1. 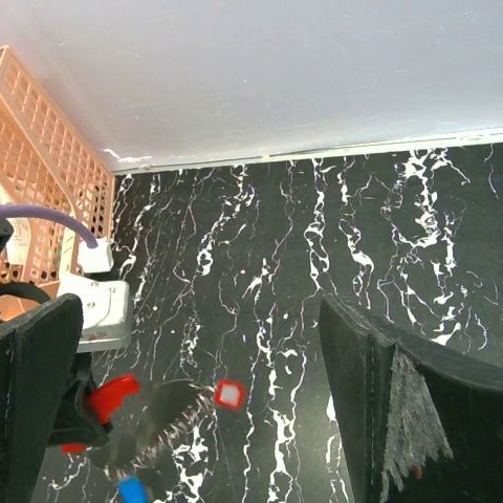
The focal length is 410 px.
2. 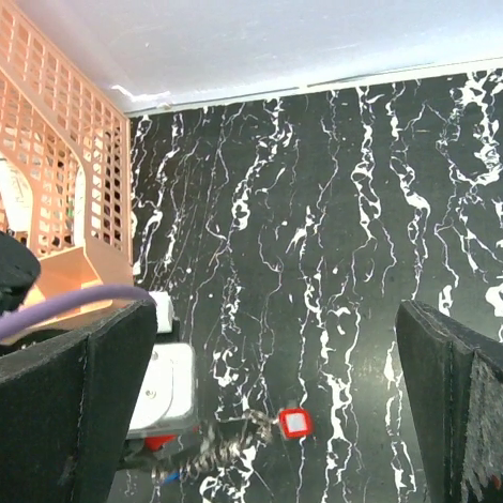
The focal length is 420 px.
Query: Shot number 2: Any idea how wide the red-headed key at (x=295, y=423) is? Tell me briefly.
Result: Roughly 3.5 centimeters.
